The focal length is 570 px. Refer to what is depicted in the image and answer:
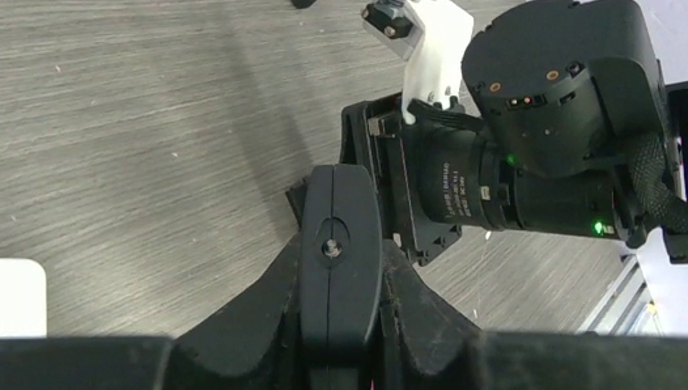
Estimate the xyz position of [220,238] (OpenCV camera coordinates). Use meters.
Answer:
(-0.076, 0.027, 0.351)

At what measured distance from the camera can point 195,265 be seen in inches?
13.23

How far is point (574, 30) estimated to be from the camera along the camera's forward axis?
21.0cm

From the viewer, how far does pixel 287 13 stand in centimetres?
43.6

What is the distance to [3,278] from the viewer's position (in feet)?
0.830

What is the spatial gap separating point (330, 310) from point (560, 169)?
176mm

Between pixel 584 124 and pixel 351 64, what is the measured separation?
28.3 cm

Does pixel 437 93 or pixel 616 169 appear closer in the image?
pixel 616 169

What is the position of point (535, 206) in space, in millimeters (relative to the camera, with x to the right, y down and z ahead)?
(93, 5, 272)

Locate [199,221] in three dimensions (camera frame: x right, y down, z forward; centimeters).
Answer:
(-8.7, 1.6, 34.4)

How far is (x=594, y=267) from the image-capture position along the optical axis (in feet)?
2.319

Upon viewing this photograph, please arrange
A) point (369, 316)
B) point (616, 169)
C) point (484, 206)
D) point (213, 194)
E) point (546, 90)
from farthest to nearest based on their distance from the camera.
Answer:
point (213, 194), point (484, 206), point (616, 169), point (546, 90), point (369, 316)

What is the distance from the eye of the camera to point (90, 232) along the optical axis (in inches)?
11.76

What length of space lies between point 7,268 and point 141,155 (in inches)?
3.88

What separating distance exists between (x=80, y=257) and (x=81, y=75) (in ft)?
0.333

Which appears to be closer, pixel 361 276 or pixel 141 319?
pixel 361 276

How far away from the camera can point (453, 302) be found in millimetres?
495

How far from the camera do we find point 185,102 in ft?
1.167

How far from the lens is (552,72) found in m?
0.205

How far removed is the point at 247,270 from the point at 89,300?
98mm

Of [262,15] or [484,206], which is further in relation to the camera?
[262,15]

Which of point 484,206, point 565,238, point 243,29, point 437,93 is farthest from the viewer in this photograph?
point 565,238

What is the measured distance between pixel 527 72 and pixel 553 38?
0.018 meters
